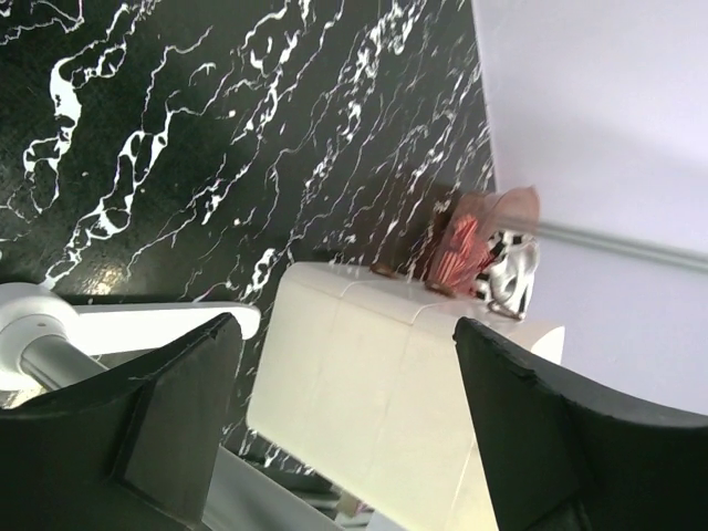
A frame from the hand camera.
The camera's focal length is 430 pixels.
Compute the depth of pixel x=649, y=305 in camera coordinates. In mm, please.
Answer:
903 mm.
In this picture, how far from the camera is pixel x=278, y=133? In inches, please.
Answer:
15.4 in.
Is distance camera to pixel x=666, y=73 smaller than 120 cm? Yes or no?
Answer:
Yes.
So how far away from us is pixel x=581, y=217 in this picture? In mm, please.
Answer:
962 mm.
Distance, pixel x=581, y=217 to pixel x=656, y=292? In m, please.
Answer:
0.220 m.
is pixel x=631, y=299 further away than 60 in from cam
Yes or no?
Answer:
No.
